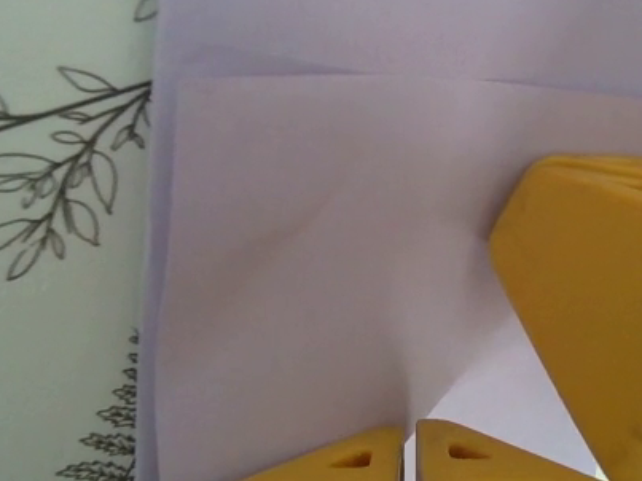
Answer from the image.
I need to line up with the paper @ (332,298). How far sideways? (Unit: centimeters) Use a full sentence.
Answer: For the fingers to line up with the paper @ (332,298), the hand should shift 1.1 cm left.
